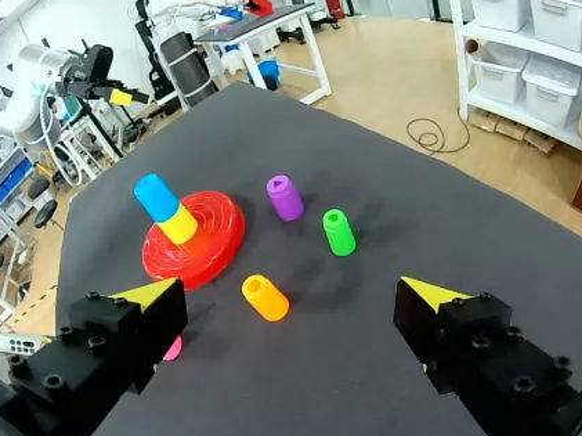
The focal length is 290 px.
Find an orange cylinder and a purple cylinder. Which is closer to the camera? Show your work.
Orange cylinder: pixel (268, 301), depth: about 26.6 cm
Purple cylinder: pixel (281, 190), depth: about 36.4 cm
Comparison: 26.6 < 36.4
Closer to the camera: orange cylinder
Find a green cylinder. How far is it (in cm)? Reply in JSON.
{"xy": [342, 244], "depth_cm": 31.3}
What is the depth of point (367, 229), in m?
0.342
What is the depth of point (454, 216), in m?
0.306
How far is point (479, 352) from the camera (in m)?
0.055
